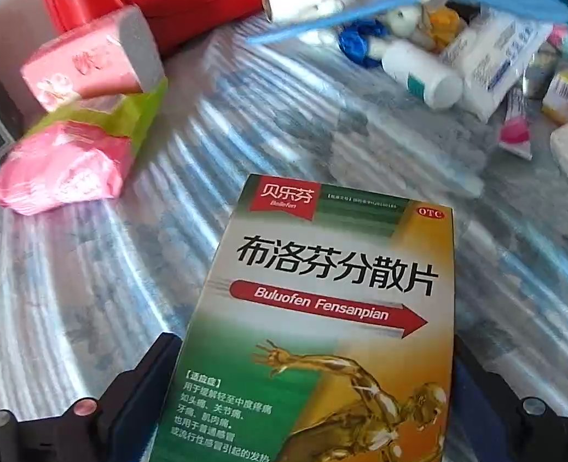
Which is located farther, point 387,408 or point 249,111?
point 249,111

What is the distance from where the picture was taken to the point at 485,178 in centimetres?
17.0

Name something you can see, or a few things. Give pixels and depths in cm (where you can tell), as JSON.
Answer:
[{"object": "tabletop", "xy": [34, 312], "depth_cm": 16.3}, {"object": "white roll", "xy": [308, 0]}, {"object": "white bottle", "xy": [423, 74], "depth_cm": 19.5}, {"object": "ibuprofen box", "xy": [308, 367], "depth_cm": 8.8}]

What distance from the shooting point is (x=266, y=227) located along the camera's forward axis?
11.5cm

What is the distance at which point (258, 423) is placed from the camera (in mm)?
80

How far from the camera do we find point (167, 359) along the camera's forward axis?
0.092 metres

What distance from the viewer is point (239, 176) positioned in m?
0.194

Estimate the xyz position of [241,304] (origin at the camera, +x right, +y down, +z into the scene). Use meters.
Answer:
(-0.013, 0.022, 0.100)

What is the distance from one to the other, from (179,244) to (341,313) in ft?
0.353

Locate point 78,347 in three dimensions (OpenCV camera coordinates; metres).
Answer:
(-0.110, 0.060, 0.147)

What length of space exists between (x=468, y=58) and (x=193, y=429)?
273 millimetres

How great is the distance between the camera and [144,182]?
0.207m

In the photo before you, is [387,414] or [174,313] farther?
[174,313]

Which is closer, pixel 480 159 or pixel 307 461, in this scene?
pixel 307 461

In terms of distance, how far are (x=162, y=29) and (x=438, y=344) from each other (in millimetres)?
355

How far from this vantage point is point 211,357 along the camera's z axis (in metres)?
0.092

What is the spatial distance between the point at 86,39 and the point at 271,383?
268 mm

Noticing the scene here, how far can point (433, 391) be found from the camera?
3.17 inches
